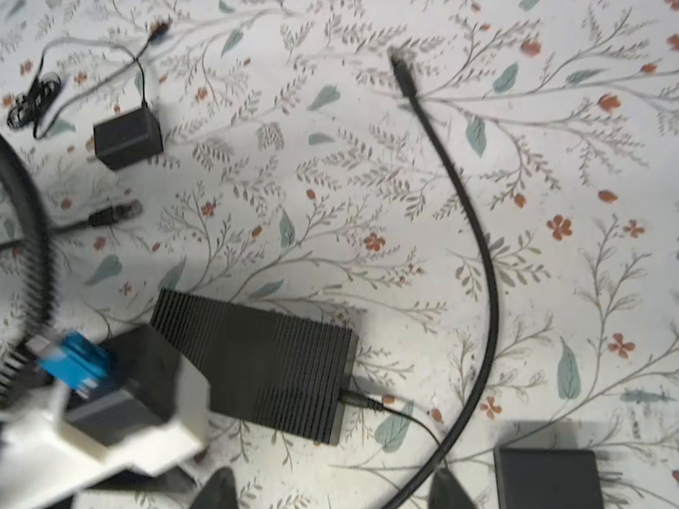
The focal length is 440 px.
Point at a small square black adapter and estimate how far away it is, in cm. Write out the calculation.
Position in the image: (550, 486)
Edges: (497, 485), (600, 489)
Span in the image = sqrt((600 - 497)^2 + (489 - 485)^2) = 103 px
Actual span: about 5.1 cm
Distance = focal length * actual span / span in the image = 440 * 5.1 / 103 = 21.8 cm
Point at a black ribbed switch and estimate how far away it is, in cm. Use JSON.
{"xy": [264, 367], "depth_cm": 27.8}
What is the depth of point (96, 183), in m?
0.39
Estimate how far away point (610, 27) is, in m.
0.35
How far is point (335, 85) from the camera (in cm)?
38.2
